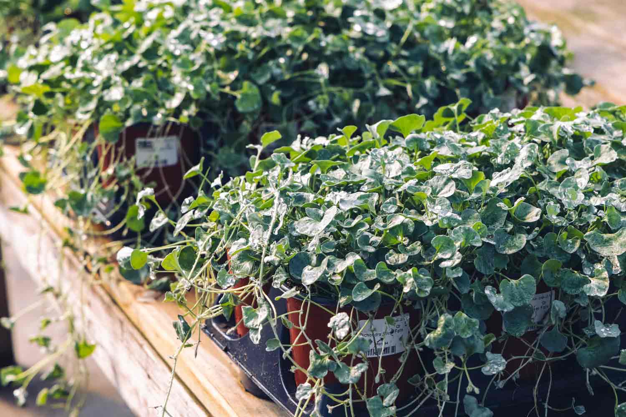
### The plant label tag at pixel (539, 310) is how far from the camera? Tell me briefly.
About 30.4 inches.

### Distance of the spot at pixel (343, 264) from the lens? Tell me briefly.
28.3 inches, roughly.

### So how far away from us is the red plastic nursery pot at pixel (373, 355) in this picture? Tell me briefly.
It's about 29.4 inches away.

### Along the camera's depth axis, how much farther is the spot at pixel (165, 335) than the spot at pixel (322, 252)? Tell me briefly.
Just about 9.2 inches.

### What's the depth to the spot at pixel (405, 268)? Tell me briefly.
Estimated at 28.9 inches.

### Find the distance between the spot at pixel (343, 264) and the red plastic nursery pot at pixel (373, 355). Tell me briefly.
Approximately 3.1 inches.

